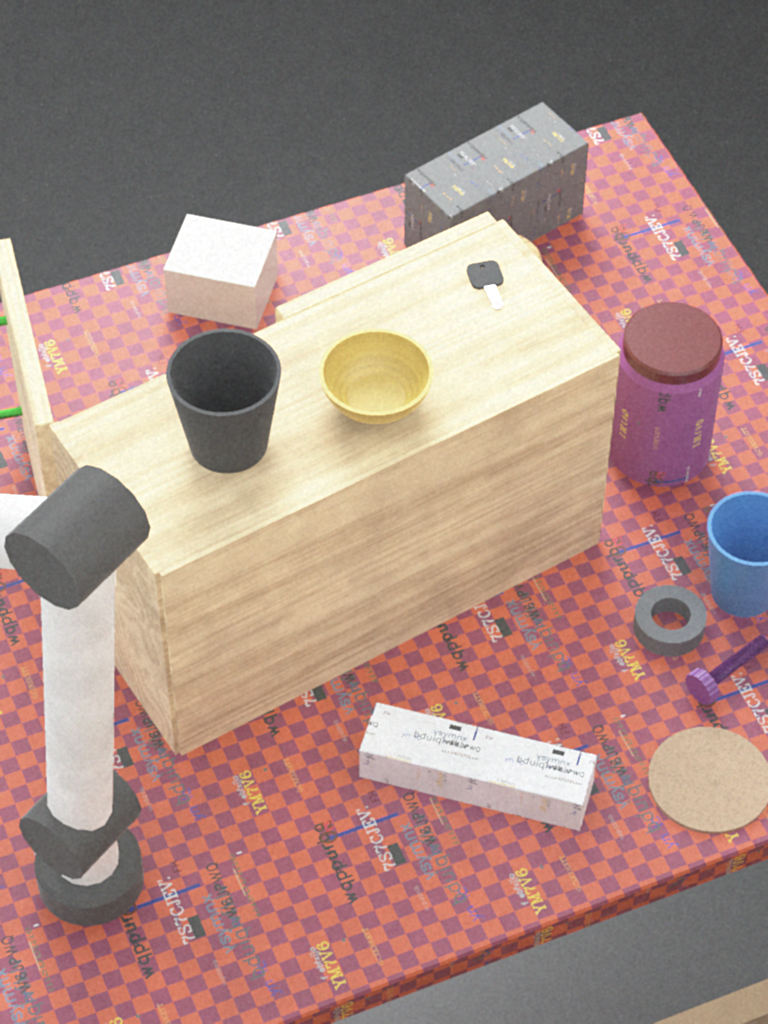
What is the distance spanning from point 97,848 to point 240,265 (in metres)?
0.619

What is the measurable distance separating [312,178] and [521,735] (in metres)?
1.806

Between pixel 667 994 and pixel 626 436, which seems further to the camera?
pixel 667 994

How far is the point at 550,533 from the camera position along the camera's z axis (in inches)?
83.02

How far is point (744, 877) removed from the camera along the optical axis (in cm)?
301.7

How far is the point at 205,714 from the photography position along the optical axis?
201.1 centimetres

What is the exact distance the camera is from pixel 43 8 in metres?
3.940

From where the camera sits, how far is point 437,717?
2.010 m

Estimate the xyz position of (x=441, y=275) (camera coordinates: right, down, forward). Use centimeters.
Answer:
(4.5, -18.4, 202.9)

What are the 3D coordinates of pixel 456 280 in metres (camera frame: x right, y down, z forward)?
(0.056, -0.180, 2.026)

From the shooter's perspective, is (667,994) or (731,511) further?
(667,994)

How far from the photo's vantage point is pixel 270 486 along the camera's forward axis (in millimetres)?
1900

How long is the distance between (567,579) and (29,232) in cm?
170.3

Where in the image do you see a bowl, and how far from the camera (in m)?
(376, 375), 1.961 m

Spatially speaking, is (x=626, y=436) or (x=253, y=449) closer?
(x=253, y=449)

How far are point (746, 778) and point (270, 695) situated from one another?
375 mm

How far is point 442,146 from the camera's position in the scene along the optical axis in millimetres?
3759

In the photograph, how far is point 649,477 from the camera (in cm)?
218.6
